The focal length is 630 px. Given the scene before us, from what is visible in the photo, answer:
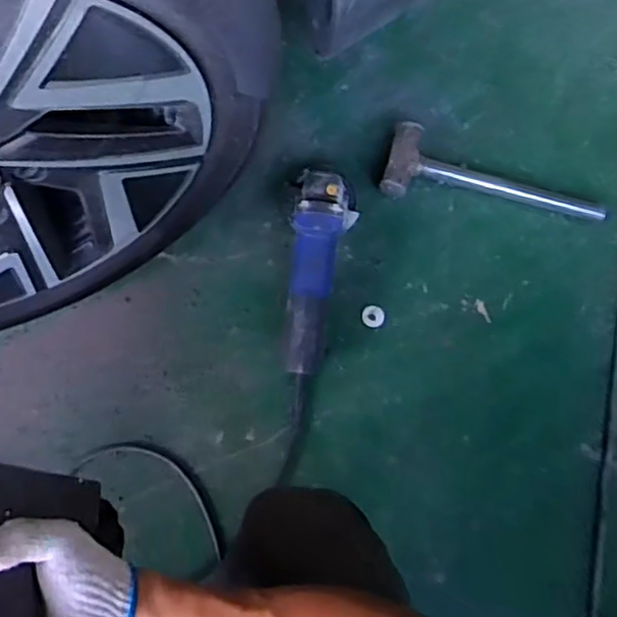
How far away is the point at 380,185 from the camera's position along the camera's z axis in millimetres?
883

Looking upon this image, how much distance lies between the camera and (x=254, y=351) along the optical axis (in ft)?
2.711

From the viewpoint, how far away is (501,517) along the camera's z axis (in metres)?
0.801

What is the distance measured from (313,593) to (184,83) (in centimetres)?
42.9

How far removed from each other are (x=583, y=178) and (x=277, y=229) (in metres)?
0.450

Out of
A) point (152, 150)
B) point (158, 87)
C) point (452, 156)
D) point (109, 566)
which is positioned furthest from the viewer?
point (452, 156)

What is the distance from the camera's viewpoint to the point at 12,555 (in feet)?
1.387

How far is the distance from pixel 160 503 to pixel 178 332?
0.216 meters

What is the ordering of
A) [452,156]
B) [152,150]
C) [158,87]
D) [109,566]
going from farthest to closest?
[452,156]
[152,150]
[158,87]
[109,566]

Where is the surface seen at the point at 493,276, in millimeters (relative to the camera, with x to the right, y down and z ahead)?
(253, -44, 862)

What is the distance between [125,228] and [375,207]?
1.128 ft

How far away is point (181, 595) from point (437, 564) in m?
0.405

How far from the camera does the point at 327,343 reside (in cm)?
82.1

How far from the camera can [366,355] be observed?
0.849 meters

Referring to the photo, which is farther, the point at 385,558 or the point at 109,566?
the point at 385,558

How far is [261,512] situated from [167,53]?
39.8 centimetres

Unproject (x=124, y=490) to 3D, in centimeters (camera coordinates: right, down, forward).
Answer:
(-22.7, 22.3, 78.1)

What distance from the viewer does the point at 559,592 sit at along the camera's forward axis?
0.756 m

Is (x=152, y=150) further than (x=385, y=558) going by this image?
Yes

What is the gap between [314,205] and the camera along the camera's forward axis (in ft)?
2.607

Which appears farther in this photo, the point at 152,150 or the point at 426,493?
the point at 426,493

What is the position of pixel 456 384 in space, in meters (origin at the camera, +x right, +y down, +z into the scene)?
(0.197, 0.100, 0.843)

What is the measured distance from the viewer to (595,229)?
0.868 meters
